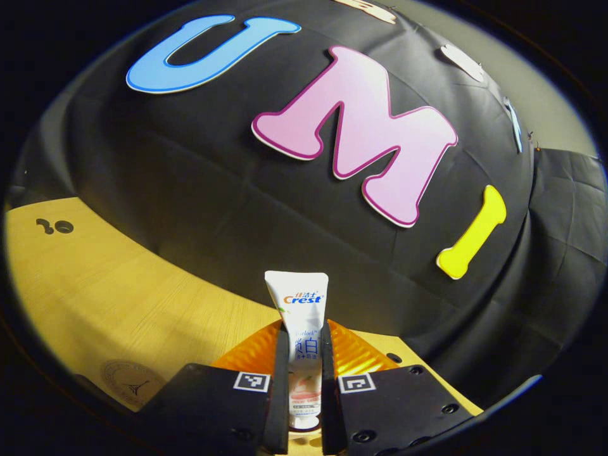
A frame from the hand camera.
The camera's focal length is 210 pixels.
Q: depth from camera for the point at (456, 259)
Answer in a sentence.
A: It's roughly 43.2 centimetres from the lens.
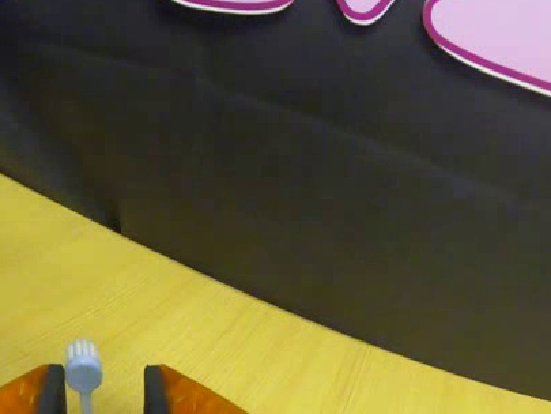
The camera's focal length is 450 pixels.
Q: depth from camera for the point at (270, 384)
Answer in a sentence.
A: It's roughly 36.1 centimetres from the lens.
